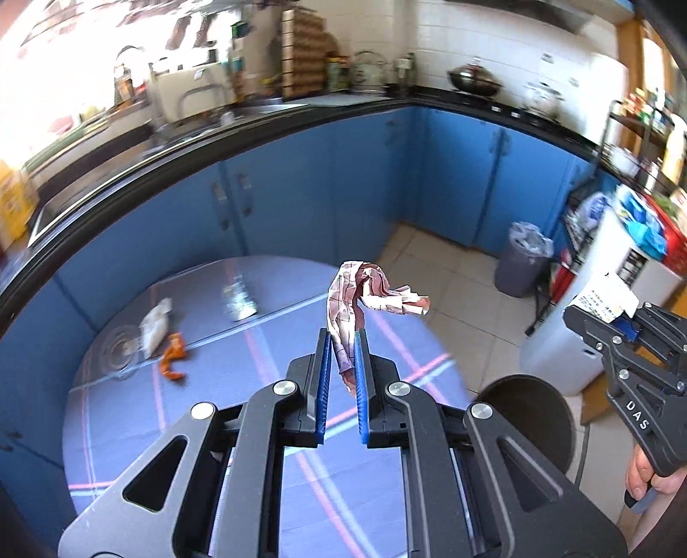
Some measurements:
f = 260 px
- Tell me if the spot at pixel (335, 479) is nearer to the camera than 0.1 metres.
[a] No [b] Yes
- a
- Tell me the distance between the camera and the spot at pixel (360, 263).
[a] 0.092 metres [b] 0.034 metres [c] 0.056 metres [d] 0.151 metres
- d
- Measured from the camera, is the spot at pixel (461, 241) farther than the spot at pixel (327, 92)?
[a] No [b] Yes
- b
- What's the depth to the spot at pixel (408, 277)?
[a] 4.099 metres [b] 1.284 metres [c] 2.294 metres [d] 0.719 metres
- b
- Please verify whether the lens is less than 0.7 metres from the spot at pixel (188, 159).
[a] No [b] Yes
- b
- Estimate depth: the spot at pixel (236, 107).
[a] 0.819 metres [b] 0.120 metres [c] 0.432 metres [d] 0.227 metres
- a
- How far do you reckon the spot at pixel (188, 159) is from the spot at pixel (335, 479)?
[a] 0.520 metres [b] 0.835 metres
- a
